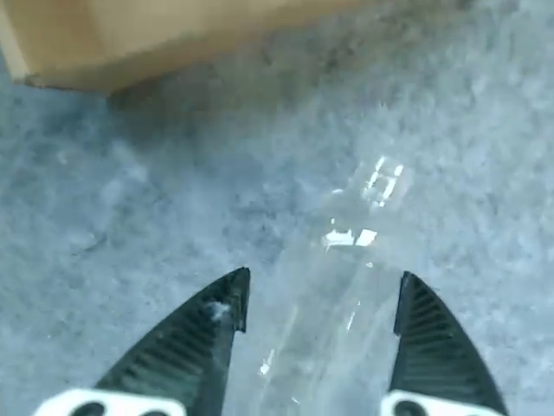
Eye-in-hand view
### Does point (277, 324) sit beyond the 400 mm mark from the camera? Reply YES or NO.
NO

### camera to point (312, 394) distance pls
approximately 167 mm

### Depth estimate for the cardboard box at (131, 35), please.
approximately 142 mm

